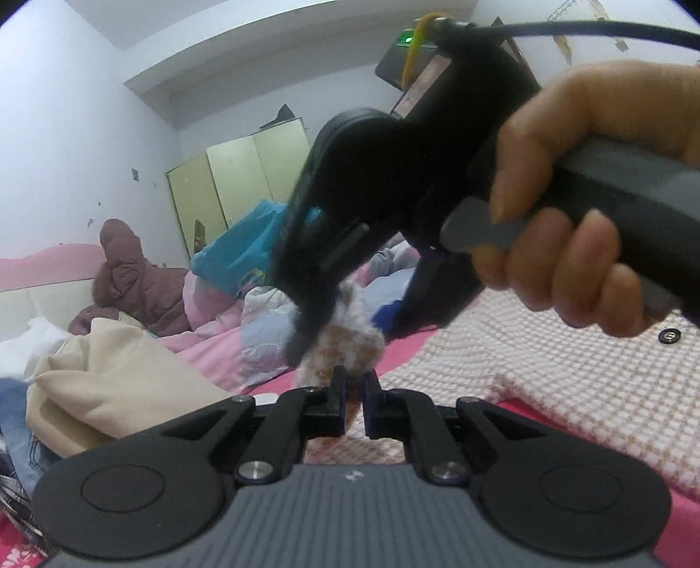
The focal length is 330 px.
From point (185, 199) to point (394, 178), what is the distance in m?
2.424

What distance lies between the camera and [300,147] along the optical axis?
81.95 inches

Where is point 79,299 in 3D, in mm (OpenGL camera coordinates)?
(-960, 1, -854)

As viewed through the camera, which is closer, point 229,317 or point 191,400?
point 191,400

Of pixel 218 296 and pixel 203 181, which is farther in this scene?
pixel 203 181

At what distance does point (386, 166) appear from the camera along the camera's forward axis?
0.113 meters

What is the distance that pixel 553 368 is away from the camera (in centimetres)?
27.8

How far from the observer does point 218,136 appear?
241.3cm

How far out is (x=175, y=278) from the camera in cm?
99.9

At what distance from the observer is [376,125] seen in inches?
4.07

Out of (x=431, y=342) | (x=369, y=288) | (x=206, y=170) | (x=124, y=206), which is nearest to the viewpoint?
(x=431, y=342)

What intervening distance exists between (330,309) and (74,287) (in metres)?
1.193

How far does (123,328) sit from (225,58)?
2789 mm

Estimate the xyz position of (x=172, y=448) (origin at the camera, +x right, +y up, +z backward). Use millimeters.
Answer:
(-42, -35, -63)

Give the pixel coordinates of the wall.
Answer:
(65, 130)

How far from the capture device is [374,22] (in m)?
2.128

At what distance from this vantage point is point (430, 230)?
0.443ft

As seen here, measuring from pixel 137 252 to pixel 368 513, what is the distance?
1.214m

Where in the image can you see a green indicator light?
(409,40)
